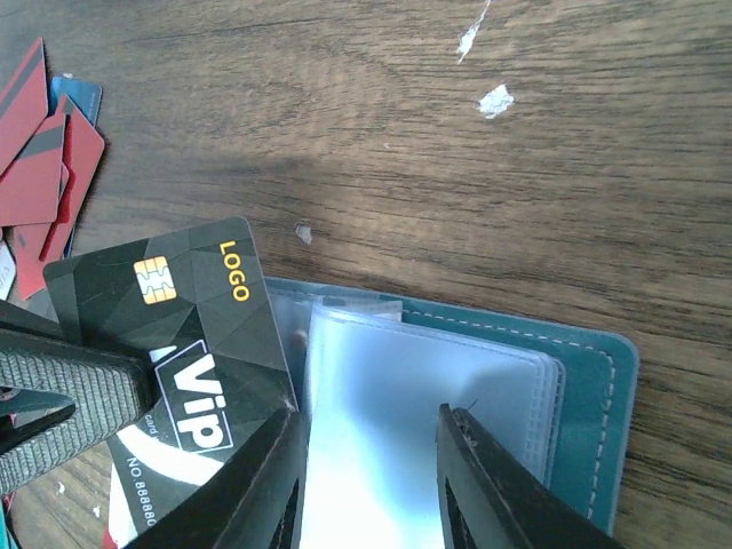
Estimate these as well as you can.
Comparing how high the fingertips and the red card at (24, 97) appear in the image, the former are lower.
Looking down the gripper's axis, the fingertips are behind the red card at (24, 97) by 19.2 centimetres.
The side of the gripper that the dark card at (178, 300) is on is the left.
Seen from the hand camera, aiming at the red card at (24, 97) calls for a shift up.
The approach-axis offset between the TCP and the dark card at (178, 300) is 2.6 centimetres.
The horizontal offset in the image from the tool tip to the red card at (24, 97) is 19.4 centimetres to the left.
